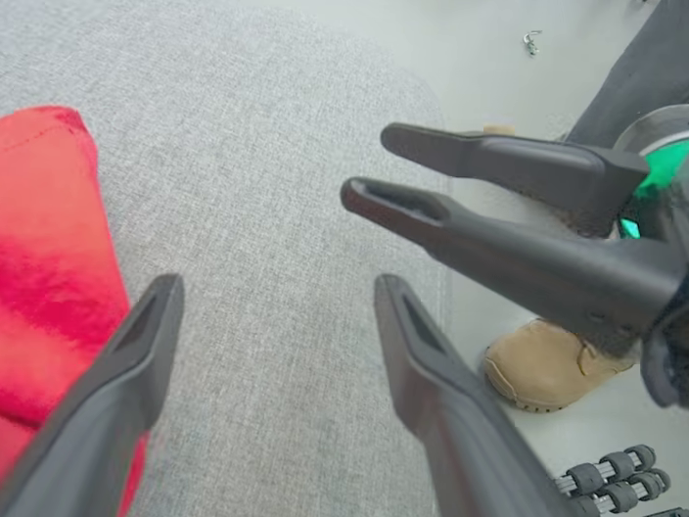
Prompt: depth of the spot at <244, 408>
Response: Approximately 0.166 metres

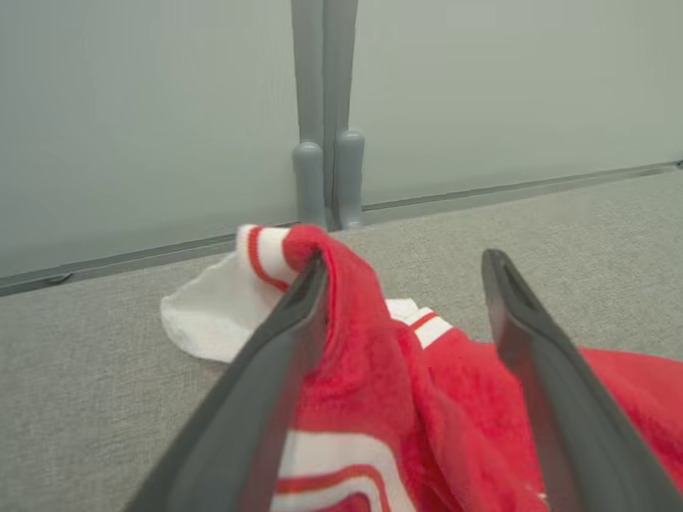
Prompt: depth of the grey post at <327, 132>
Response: Approximately 0.509 metres

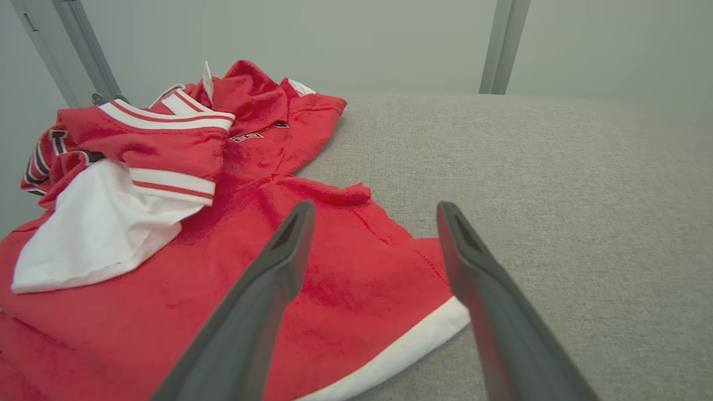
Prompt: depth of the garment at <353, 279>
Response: Approximately 0.177 metres

